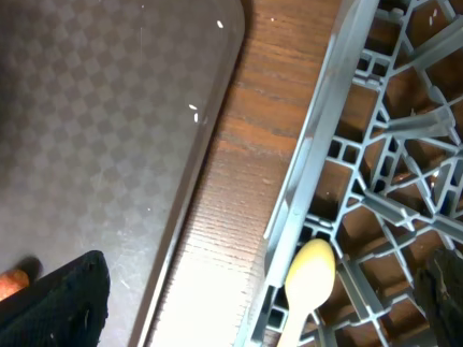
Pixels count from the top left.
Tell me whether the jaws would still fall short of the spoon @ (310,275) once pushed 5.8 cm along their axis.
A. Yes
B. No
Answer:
A
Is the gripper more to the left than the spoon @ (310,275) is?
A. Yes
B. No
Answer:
A
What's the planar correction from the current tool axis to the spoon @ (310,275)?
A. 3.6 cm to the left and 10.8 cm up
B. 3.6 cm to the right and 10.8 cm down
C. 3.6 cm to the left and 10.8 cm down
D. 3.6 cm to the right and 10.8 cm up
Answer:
B
